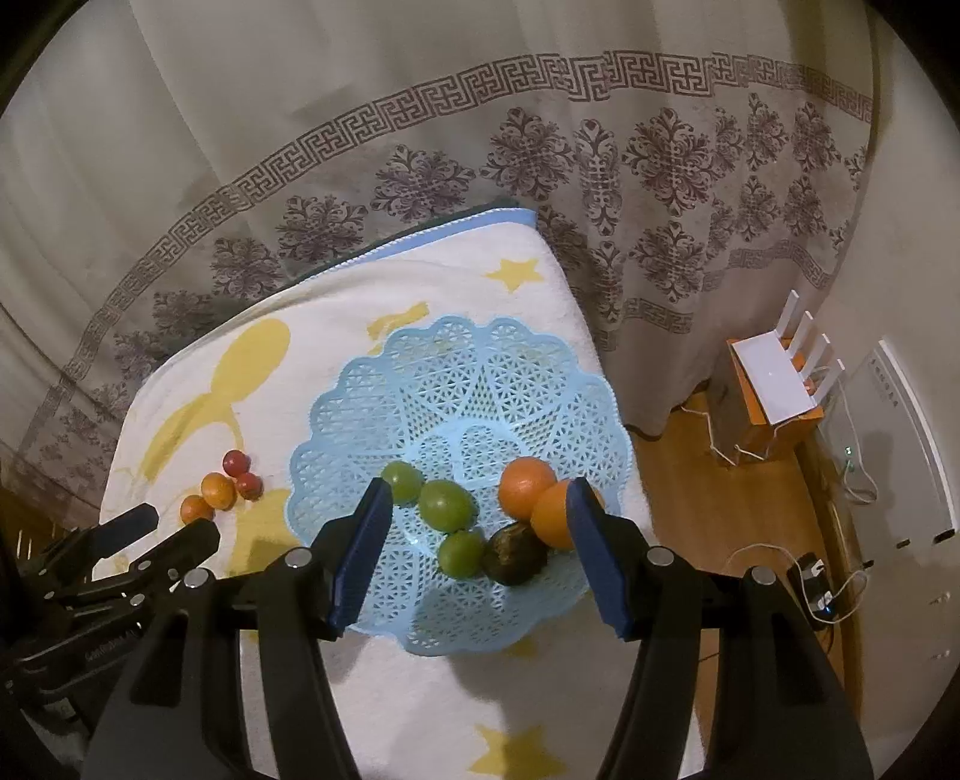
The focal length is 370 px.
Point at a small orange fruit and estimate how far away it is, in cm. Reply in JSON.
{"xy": [525, 477], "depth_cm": 20.5}
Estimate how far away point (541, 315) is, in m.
0.305
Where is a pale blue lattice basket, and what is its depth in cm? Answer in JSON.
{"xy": [458, 399], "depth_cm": 27.8}
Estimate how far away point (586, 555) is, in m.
0.093
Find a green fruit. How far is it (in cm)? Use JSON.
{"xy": [444, 502], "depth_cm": 21.0}
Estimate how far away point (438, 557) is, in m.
0.208
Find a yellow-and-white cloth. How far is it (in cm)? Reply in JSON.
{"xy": [341, 315], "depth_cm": 38.7}
